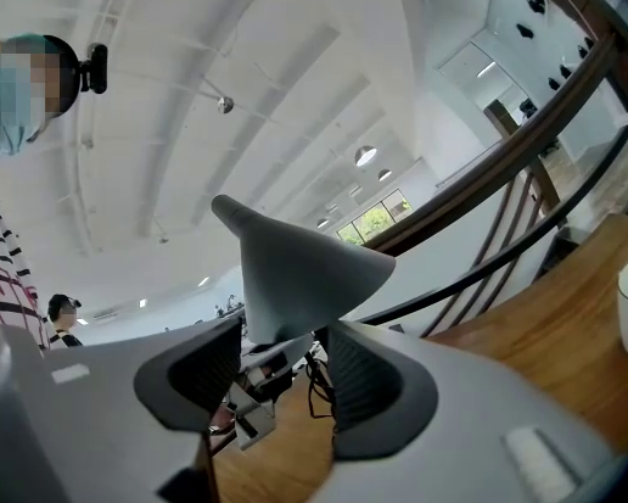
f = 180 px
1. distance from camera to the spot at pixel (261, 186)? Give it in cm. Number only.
511.6
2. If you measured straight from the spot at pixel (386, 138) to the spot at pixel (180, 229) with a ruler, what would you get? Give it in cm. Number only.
732.7
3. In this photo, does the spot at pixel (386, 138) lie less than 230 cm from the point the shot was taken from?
nope
